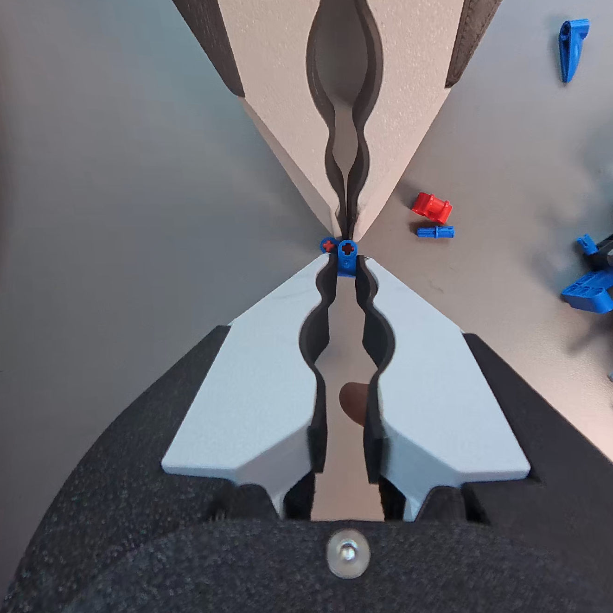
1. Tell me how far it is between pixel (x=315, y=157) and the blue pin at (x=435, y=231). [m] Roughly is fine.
0.07
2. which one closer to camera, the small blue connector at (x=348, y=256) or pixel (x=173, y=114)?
small blue connector at (x=348, y=256)
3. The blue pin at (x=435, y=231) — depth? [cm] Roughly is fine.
15
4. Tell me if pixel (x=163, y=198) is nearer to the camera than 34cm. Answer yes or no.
Yes.
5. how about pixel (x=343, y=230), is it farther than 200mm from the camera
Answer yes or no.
No.
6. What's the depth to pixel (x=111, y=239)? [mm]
175
